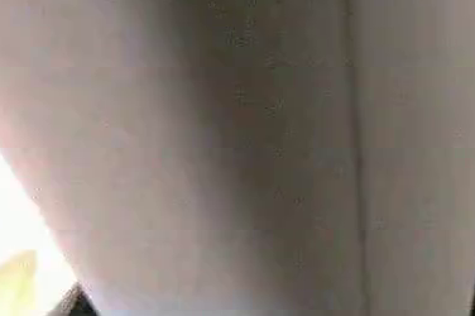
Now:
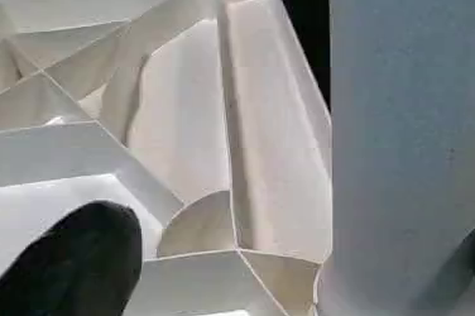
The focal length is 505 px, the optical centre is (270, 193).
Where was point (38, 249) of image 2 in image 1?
on the gripper
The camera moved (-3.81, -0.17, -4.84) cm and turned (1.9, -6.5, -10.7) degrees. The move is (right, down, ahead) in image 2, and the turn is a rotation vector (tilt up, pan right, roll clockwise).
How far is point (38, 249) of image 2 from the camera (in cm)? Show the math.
In image 1: it moves with the camera, so can't triangulate
Estimated depth ≈ 7.7 cm
